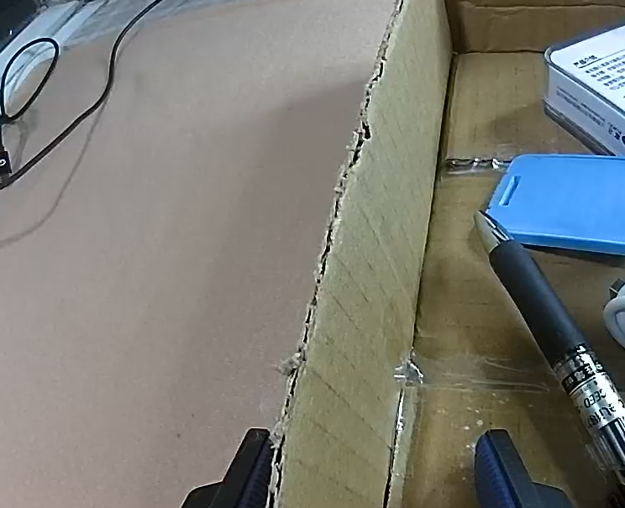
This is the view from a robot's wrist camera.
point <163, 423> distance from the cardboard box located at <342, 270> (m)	0.097
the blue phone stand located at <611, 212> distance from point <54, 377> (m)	0.209
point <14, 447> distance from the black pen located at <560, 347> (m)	0.201
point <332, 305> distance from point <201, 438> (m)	0.083
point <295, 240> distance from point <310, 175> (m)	0.032
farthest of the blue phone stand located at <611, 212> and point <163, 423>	point <163, 423>
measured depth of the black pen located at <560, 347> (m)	0.117
